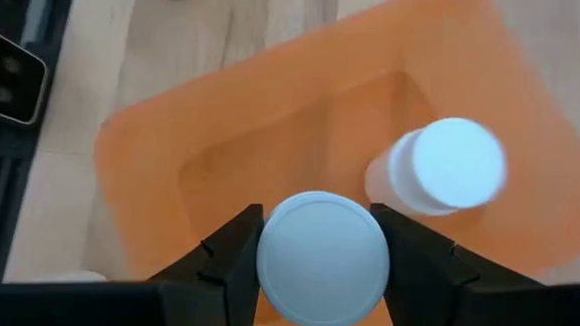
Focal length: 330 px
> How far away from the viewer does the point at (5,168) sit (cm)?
approx. 19.8 centimeters
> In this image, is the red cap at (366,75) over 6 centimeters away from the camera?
There isn't a red cap in this view.
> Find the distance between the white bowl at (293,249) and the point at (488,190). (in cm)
The camera can't see the white bowl from here.
